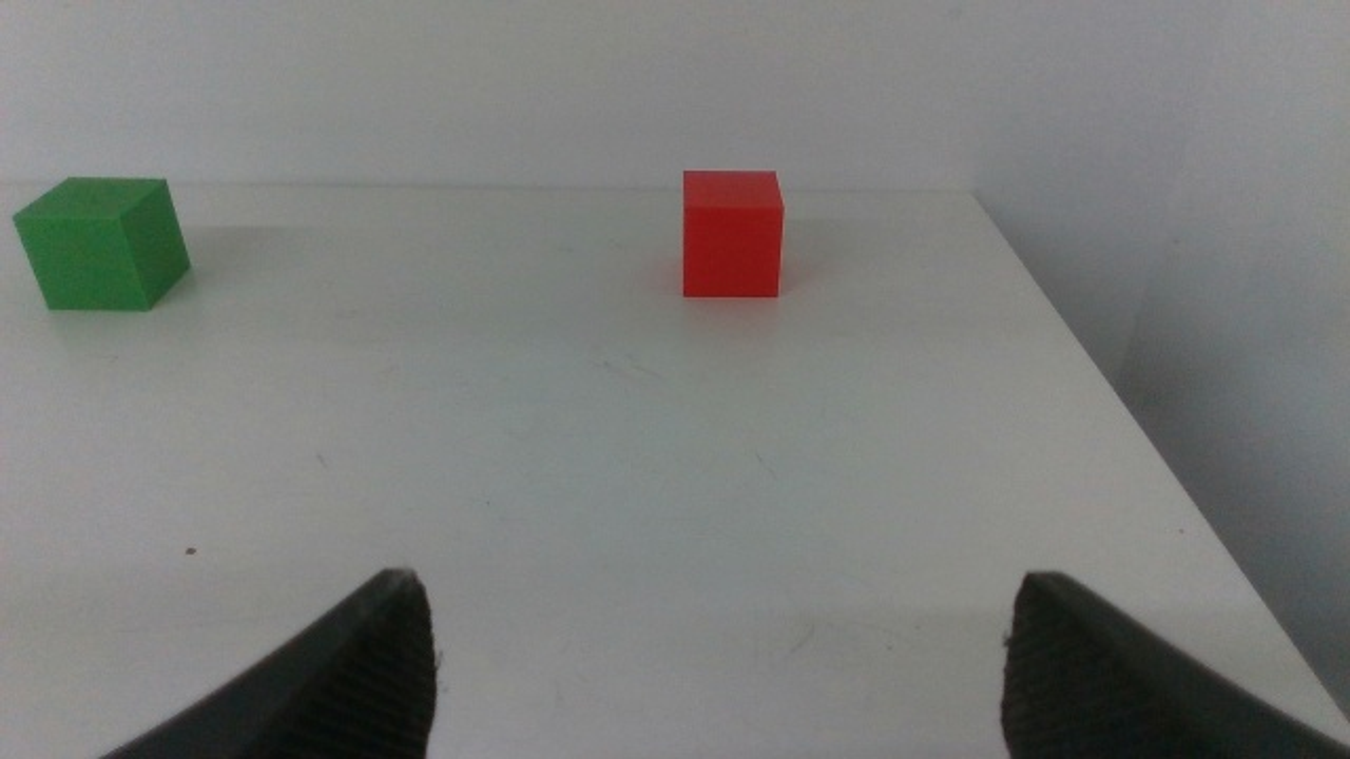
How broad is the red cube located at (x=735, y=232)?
49 millimetres.

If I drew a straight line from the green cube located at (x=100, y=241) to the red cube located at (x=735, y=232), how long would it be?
307 millimetres.

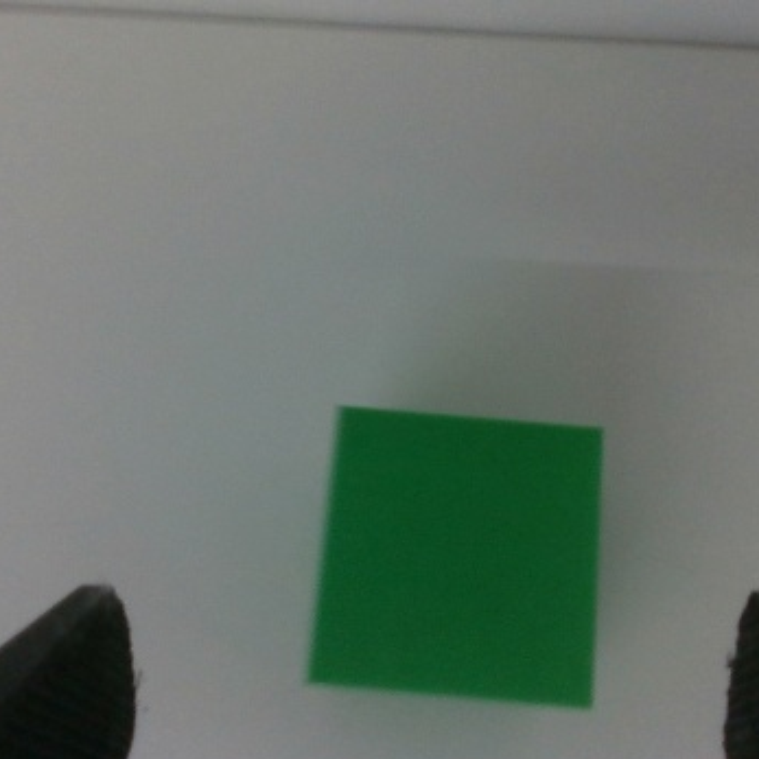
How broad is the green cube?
50 millimetres.

